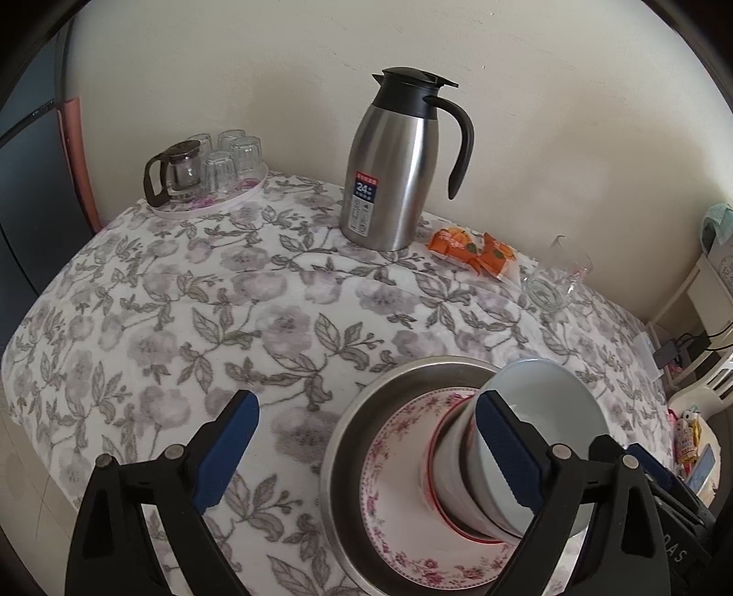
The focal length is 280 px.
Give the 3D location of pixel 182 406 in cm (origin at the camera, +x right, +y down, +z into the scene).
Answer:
(-18.6, 9.3, 23.2)

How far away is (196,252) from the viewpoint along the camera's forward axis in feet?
1.197

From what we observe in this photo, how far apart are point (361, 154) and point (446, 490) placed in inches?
14.84

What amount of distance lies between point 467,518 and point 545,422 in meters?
0.086

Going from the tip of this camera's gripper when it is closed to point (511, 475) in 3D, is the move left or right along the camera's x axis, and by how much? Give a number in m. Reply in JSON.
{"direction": "right", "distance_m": 0.050}

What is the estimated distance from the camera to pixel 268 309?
321 mm

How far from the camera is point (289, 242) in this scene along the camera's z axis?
40.6cm

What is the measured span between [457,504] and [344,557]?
0.086 metres

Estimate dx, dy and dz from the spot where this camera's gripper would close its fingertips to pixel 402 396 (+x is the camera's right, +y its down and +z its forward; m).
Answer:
(0.031, 0.032, 0.096)

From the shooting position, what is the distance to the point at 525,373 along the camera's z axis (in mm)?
151

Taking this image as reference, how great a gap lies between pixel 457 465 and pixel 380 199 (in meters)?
0.336

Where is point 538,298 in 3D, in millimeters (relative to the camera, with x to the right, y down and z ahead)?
(287, -29, 401)

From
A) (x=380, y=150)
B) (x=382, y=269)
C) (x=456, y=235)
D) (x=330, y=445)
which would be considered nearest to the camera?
(x=330, y=445)

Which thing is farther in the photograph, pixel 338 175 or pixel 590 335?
pixel 338 175

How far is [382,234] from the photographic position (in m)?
0.407

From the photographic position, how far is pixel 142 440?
0.645 feet

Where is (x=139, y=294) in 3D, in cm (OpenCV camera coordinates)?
(-31.7, -3.0, 29.9)

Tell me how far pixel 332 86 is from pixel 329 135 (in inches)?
4.29

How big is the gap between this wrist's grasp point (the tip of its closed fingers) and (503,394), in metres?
0.085

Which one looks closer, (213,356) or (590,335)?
(213,356)

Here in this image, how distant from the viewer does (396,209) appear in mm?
376

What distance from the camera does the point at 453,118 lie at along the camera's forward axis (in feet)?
1.322

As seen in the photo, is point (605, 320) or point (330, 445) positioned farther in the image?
point (605, 320)

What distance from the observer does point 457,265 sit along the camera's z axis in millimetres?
433

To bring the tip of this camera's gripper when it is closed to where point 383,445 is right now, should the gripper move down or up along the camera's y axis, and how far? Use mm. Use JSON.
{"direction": "down", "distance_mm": 67}

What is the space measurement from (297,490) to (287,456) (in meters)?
0.034

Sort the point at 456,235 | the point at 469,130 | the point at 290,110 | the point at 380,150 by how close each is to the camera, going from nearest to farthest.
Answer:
the point at 469,130, the point at 380,150, the point at 456,235, the point at 290,110
